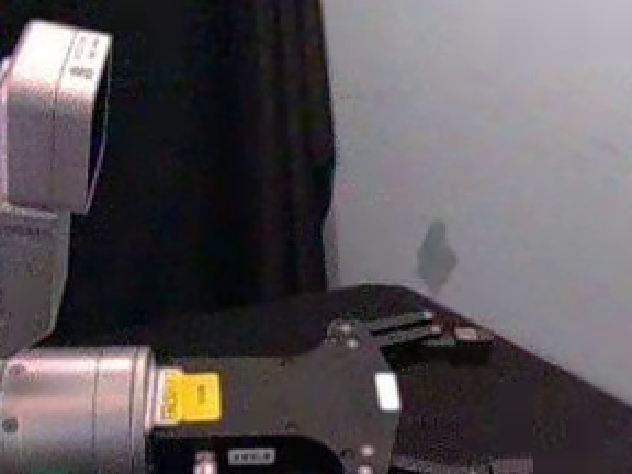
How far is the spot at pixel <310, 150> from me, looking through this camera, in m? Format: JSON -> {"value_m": 0.975}
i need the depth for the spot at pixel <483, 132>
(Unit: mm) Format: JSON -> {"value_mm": 729}
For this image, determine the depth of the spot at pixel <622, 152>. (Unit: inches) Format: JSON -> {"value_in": 23.1}
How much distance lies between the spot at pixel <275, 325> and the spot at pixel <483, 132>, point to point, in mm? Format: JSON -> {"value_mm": 254}
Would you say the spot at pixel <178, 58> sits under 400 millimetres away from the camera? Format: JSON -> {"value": false}
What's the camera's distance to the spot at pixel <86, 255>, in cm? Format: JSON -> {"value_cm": 96.4}
